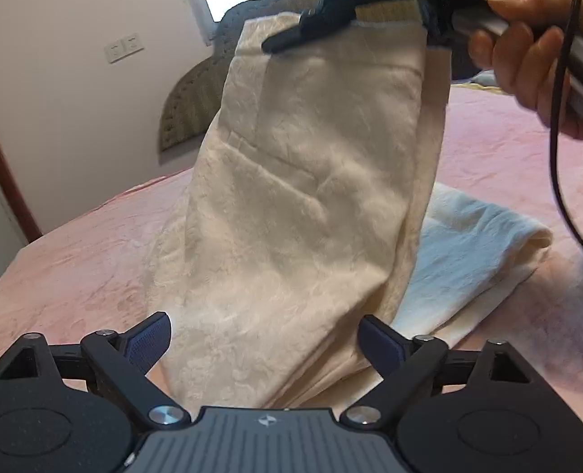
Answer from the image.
> Checking: how far is the pink bed near (81,279) from my camera right now (meters)?
0.400 meters
> Depth ordering question: point (167,29) in front of point (536,364) relative to the camera? (Y/N)
N
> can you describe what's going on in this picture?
a piece of beige fabric is being held up over a pink-covered bed, with some light blue fabric next to it. black gripper parts show along the bottom, and a hand is at the top right near another dark device. behind it all there's a curved headboard and a pale wall.
> What distance separates the padded green headboard near (185,117) from the camera (meters)?
1.395 meters
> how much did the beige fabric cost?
can't tell from the photo.
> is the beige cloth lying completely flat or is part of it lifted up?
part of it is lifted up off the surface.
> distance from camera to point (46,133) (meters)?
1.198 meters
